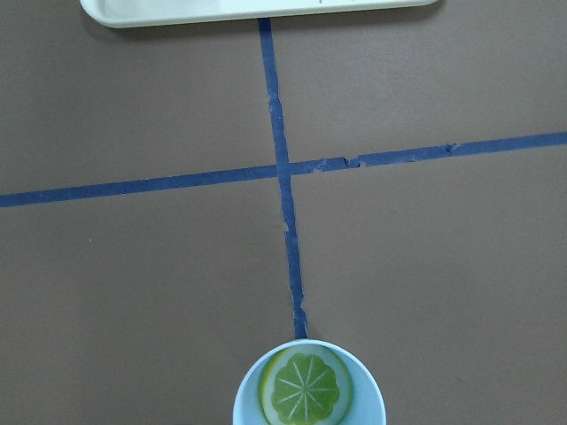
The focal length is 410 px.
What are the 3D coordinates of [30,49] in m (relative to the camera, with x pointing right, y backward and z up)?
(-0.210, -0.337, 0.134)

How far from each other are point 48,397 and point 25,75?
0.251 m

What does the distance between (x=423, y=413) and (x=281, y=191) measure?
0.610 ft

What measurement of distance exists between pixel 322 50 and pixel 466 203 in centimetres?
16.6

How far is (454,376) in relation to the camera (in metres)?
0.287

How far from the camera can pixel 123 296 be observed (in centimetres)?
30.1

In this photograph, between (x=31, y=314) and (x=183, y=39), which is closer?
(x=31, y=314)

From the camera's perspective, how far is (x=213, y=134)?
0.321 m

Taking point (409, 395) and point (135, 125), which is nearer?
point (409, 395)

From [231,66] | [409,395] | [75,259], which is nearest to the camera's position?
[409,395]

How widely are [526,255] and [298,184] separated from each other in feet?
0.577

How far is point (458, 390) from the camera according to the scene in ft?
0.936

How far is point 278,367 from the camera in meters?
0.282

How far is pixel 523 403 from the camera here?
283mm

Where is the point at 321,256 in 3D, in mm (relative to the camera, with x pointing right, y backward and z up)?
(27, -303, -33)

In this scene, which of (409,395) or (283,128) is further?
(283,128)

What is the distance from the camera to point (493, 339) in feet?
0.954

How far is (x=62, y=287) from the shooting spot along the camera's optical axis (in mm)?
303

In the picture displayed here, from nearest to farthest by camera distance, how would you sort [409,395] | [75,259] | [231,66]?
1. [409,395]
2. [75,259]
3. [231,66]

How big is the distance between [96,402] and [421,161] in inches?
11.64

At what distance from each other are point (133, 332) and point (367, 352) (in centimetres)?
16.9

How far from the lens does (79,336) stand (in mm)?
297

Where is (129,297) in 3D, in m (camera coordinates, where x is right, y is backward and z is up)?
(-0.114, -0.301, -0.063)
